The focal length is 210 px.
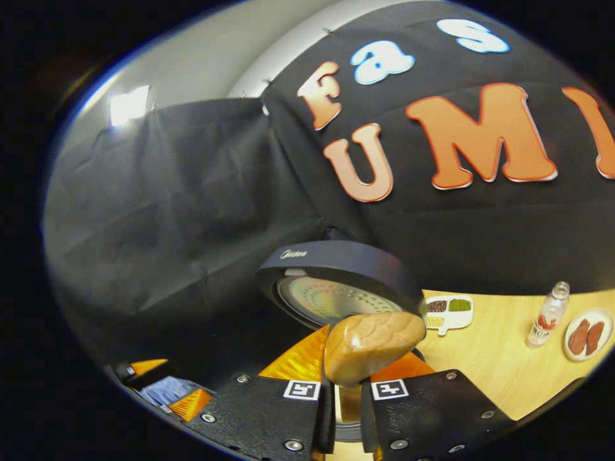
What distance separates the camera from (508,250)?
1.168 feet

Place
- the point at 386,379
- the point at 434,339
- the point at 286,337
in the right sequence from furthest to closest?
1. the point at 286,337
2. the point at 434,339
3. the point at 386,379

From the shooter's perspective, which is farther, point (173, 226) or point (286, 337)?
point (286, 337)

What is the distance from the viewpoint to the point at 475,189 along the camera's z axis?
393 millimetres

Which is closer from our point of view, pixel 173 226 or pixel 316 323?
pixel 316 323

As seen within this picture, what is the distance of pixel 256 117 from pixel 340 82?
1.874ft

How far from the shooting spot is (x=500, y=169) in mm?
311

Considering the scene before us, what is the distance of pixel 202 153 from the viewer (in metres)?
0.895

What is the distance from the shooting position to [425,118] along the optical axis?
1.323 feet

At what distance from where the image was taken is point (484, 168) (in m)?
0.346

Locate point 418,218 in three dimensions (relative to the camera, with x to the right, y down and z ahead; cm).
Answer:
(34.2, -4.4, 56.9)

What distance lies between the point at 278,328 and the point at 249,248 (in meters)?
0.584

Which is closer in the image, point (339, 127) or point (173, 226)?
point (339, 127)

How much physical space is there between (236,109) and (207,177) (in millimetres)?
459

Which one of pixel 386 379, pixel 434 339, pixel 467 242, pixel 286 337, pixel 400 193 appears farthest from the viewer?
pixel 286 337

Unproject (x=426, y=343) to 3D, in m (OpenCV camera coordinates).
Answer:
(0.289, 0.332, 0.381)

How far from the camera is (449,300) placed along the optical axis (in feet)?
1.570

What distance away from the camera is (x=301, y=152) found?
85.9cm

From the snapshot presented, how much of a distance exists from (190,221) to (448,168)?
3.366 feet

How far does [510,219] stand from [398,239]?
1.302 feet

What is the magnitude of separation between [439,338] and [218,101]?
158.0 centimetres

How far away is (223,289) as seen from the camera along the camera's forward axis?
896 mm

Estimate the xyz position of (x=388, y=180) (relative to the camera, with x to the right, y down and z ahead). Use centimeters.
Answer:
(25.4, -18.3, 60.2)
